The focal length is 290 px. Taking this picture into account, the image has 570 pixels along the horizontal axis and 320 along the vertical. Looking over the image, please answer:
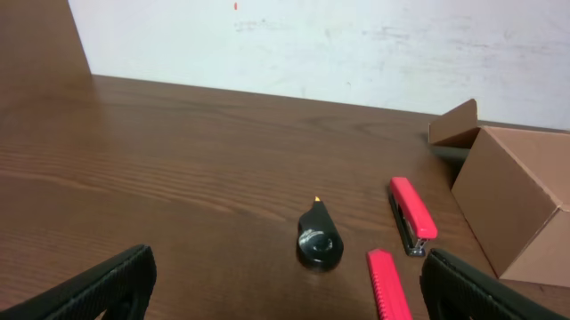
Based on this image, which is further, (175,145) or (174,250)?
(175,145)

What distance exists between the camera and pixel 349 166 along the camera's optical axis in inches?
16.68

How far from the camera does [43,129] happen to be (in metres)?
0.458

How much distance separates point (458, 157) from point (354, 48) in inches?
10.56

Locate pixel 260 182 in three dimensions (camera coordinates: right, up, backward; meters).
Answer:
(-0.035, -0.029, -0.381)

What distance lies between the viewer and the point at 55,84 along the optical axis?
0.584 m

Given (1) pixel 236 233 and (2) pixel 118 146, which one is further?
(2) pixel 118 146

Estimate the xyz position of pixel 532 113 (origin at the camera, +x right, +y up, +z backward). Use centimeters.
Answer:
(47.9, 9.2, -55.8)

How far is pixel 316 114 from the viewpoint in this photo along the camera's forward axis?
1.830 ft

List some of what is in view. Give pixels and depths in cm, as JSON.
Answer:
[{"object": "white wall", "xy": [355, 44], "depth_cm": 54.1}, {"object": "knife", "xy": [388, 284], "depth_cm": 25.2}]

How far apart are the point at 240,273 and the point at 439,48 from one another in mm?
510

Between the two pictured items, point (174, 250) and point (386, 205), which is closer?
point (174, 250)

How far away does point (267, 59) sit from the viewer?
58.3 centimetres

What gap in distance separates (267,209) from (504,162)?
0.253 metres

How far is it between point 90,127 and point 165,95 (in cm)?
16.1

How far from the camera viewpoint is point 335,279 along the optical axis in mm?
271

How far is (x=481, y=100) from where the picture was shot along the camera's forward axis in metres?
0.559

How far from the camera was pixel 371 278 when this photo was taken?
270 mm
